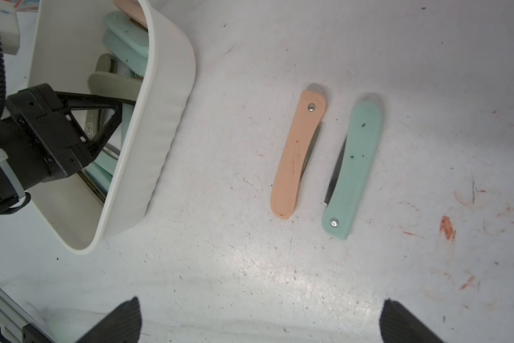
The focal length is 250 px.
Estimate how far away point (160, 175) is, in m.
0.280
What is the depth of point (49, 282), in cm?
41.9
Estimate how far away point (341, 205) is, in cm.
18.7
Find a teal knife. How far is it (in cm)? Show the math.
Position in the image: (356, 156)
Opposite edges: (336, 164), (368, 174)
Apparent size = √((368 − 336)² + (174 − 164)²) = 34 px
Physical size ≈ 2.4 cm
Depth = focal length × physical size ÷ apparent size = 250 × 2.4 ÷ 34 = 17.6 cm
